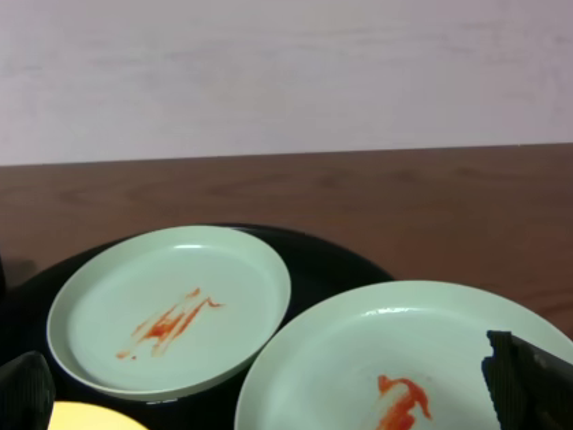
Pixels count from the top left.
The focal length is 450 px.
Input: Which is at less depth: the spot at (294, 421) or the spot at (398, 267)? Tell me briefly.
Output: The spot at (294, 421) is closer.
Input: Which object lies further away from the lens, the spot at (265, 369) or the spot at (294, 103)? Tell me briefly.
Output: The spot at (294, 103).
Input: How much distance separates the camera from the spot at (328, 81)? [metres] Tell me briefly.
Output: Roughly 0.594 m from the viewpoint.
